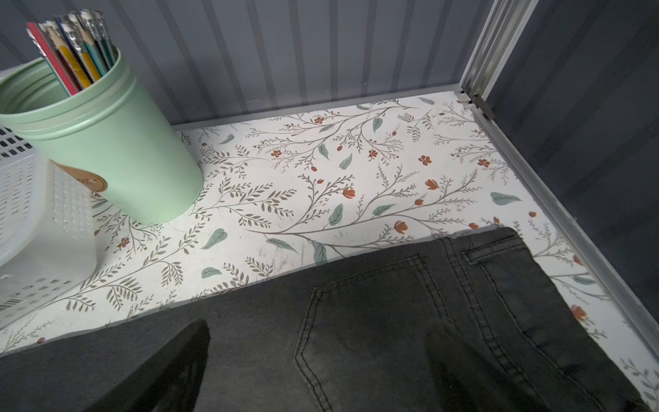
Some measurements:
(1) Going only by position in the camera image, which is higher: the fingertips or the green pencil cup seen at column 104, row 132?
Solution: the green pencil cup seen at column 104, row 132
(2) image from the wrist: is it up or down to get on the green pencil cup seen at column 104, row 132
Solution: up
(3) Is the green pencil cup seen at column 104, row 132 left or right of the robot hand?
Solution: left
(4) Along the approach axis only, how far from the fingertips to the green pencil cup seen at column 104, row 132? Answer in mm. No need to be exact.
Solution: 146
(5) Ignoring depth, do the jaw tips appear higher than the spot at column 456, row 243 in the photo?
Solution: no
